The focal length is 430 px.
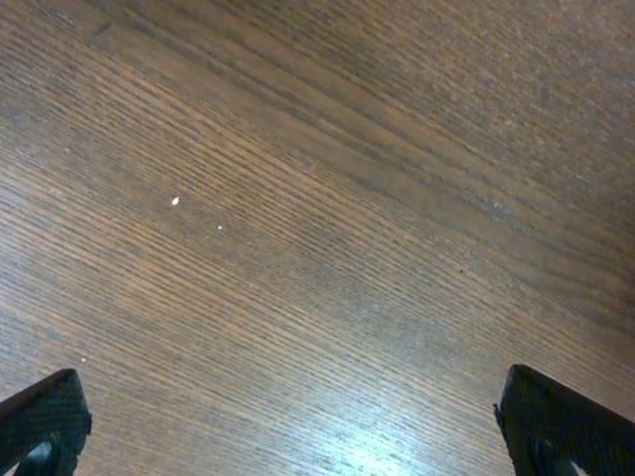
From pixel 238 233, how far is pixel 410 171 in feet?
0.222

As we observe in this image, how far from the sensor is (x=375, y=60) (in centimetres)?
15.1

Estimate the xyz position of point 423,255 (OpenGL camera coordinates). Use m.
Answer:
(0.041, -0.007, -0.169)

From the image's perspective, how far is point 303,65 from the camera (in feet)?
0.486

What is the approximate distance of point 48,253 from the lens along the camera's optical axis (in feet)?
0.482

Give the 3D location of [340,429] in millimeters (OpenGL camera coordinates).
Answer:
(9, -80, -179)

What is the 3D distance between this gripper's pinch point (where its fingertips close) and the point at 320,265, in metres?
0.072

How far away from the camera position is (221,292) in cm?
16.0

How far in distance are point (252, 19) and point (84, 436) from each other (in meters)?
0.132

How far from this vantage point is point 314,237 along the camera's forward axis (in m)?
0.161

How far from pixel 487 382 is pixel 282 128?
0.443 feet

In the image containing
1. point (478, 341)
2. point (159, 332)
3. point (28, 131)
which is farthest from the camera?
point (478, 341)

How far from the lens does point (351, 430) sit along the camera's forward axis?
180 millimetres

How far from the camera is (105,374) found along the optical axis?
159mm

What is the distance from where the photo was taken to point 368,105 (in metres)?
0.154

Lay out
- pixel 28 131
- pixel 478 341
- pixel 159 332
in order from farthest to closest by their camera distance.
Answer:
1. pixel 478 341
2. pixel 159 332
3. pixel 28 131

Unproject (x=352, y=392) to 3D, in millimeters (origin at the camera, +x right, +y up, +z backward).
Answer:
(14, -63, -176)

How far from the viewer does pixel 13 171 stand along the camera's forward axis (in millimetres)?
140

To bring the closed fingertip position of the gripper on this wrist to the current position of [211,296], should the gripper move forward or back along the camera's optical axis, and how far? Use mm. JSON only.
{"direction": "forward", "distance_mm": 64}

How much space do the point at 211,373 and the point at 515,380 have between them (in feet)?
0.371

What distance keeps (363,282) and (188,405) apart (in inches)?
3.31

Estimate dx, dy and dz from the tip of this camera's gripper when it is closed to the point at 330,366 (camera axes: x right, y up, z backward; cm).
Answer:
(1.0, -1.8, -7.7)

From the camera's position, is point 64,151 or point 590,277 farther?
point 590,277

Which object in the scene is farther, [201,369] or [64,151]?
[201,369]

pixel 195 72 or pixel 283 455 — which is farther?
pixel 283 455

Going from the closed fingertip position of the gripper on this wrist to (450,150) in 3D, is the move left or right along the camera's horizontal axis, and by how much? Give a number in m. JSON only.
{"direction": "right", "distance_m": 0.055}

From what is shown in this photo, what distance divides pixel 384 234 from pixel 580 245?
0.082 m
